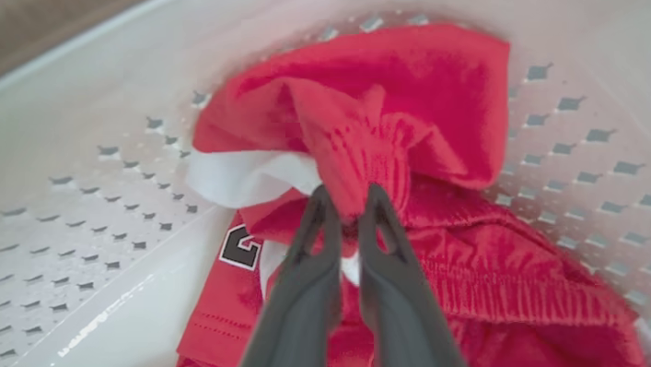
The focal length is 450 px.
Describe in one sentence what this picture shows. A gripper with two dark fingers is pinching red fabric from a pile of clothing in a white basket with small holes.
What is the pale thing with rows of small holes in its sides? A plastic laundry basket
please estimate depth for the clothing at <433, 80>
(in centimetres) Tell me briefly. 12.7 cm or so.
Tell me how far into the scene the spot at <494, 67> sits, measured from the camera. (in centimetres) Tell me briefly. Looks like 12.2 cm.
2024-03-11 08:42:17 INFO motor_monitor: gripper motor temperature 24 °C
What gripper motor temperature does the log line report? 24 °C
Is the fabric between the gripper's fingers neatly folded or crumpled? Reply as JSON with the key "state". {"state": "crumpled"}
From the camera, how far is the spot at <541, 34> in centimetres? Tell me briefly. Around 11.3 cm.
What is the depth value of the spot at <517, 100> in centimetres? Answer in a sentence. It's roughly 13.9 cm from the lens.
